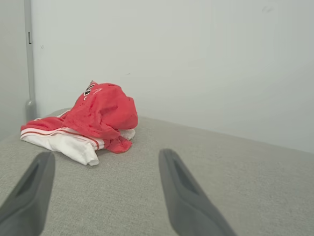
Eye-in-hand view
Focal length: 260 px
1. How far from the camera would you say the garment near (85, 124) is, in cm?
about 38.0 cm
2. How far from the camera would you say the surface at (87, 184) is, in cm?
about 32.7 cm
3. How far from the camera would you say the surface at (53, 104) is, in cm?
about 88.9 cm
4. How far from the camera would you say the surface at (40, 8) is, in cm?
about 78.5 cm
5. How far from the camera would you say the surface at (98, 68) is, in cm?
about 80.9 cm
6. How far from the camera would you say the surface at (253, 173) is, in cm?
about 41.0 cm
